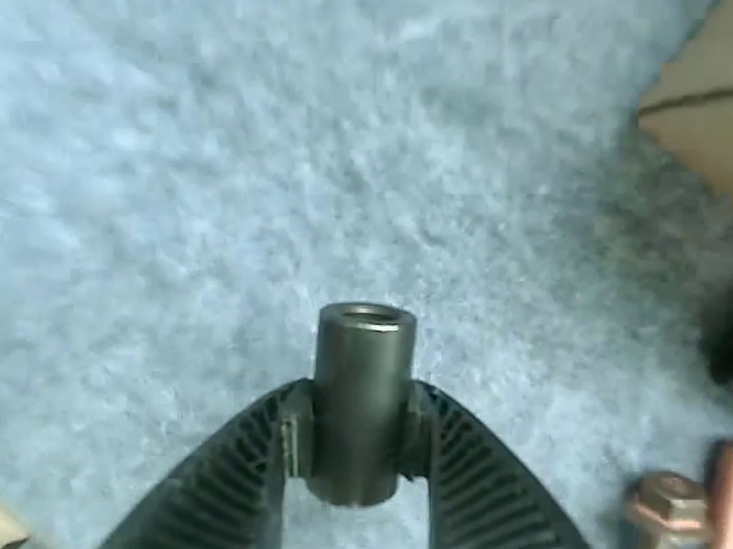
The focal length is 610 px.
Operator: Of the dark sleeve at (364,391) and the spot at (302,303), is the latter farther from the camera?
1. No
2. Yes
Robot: 2. Yes
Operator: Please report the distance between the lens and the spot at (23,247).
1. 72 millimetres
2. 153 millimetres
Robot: 2. 153 millimetres
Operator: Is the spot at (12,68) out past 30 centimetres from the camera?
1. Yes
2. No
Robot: 2. No
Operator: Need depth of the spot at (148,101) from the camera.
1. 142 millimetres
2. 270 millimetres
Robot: 1. 142 millimetres
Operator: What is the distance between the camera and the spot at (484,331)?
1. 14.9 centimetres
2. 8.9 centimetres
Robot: 1. 14.9 centimetres
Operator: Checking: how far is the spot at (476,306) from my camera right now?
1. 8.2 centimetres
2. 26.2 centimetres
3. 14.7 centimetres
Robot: 3. 14.7 centimetres
